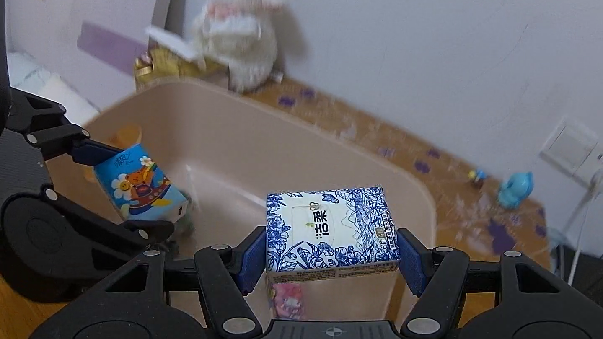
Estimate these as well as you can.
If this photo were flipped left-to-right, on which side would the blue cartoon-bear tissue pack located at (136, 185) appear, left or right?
right
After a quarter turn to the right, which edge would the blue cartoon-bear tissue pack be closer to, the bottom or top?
top
